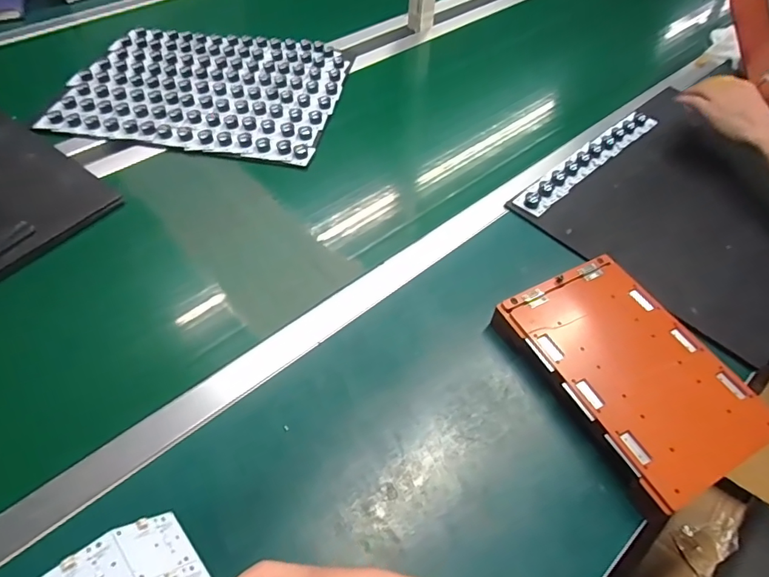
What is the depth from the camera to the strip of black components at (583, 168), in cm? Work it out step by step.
Edges: (521, 210), (647, 115)
True size across the view ≈ 24.9 cm
Size in the image = √((647 - 521)² + (210 - 115)²) = 158 px
Focal length ≈ 470 px
Distance = focal length × true size / size in the image = 470 × 24.9 / 158 = 74.1 cm
